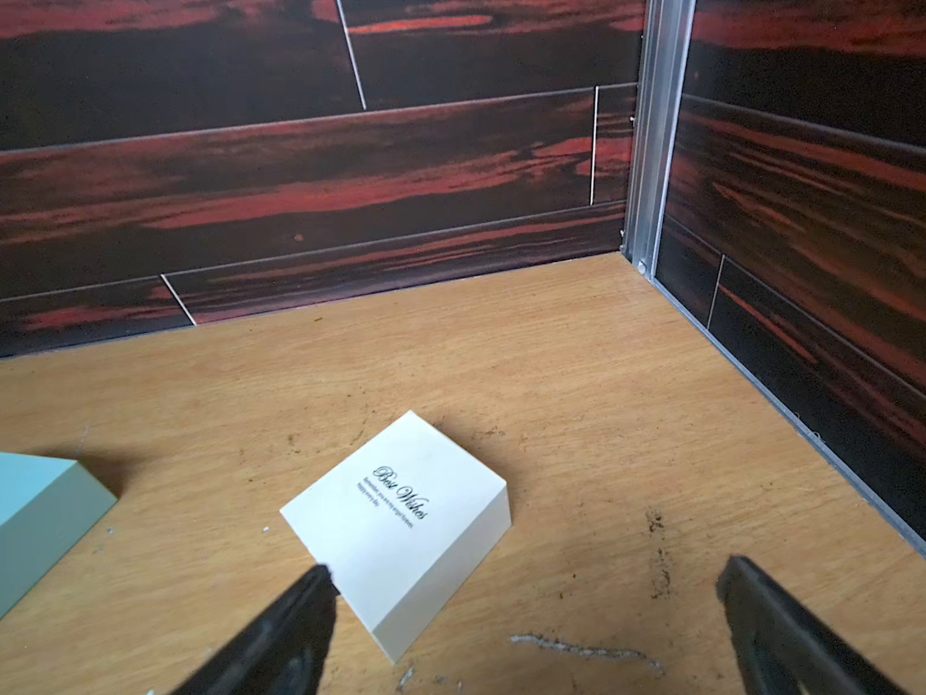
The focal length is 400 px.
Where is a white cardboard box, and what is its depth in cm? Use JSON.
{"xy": [403, 517], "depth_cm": 18.9}
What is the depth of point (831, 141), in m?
0.27
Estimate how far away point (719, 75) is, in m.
0.35
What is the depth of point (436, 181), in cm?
41.9
